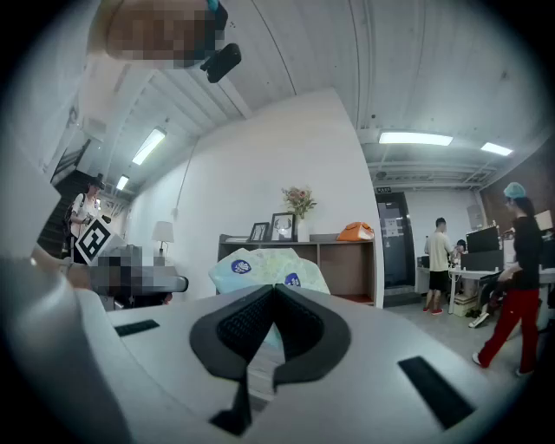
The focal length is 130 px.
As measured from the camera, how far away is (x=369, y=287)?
1.725ft

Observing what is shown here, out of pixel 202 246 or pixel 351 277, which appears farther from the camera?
pixel 202 246

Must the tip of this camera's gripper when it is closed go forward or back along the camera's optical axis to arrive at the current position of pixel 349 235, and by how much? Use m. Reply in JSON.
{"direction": "forward", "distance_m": 0.453}

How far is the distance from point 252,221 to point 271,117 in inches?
45.47

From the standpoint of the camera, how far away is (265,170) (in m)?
1.01

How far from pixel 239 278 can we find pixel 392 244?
379.5 cm

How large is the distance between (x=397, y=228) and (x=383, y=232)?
0.40m

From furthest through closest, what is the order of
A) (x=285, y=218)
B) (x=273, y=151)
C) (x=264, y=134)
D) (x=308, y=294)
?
(x=264, y=134)
(x=273, y=151)
(x=285, y=218)
(x=308, y=294)

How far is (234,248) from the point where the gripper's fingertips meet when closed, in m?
0.83

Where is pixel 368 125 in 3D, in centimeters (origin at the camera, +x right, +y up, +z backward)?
(133.9, 139.8, -143.6)

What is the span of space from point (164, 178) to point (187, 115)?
1252 mm

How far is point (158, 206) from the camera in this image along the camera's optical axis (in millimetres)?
1735

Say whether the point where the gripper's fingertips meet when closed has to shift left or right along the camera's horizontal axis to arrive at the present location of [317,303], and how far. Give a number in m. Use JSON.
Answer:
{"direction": "right", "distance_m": 0.034}

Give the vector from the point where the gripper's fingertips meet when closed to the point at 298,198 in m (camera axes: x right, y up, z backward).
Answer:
(0.114, 0.166, -0.546)

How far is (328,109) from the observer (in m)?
0.95

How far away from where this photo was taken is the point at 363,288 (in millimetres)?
573

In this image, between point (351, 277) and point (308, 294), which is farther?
point (351, 277)

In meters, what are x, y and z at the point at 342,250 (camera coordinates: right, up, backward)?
(0.354, -0.163, -0.668)

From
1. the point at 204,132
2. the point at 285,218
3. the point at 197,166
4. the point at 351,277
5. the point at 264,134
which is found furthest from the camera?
the point at 204,132

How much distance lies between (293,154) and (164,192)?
7.111 feet

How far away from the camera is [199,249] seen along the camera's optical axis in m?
1.08

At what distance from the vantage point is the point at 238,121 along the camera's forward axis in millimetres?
1423

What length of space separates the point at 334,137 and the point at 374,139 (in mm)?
1433

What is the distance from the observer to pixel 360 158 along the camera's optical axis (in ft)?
2.46

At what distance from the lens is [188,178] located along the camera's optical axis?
1.50 metres

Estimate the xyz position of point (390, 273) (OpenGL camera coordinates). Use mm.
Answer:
(2652, -1247, -2387)

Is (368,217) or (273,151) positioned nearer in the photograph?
(368,217)
